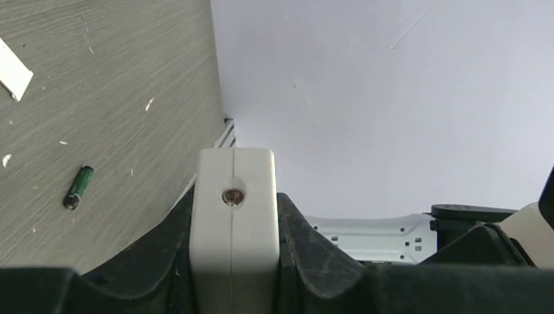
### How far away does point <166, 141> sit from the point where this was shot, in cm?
Along the camera's viewing axis, point <166, 141> is 56.9 cm out.

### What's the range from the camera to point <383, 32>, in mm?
Seen from the camera, point <383, 32> lies at a depth of 749 mm.

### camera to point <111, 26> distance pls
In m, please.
The depth of point <111, 26> is 0.428 m.

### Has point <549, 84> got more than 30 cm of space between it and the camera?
Yes.

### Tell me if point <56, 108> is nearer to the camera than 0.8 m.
Yes.

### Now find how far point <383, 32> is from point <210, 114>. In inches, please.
The straight-line distance between point <210, 114> and point <383, 32> is 12.9 in.

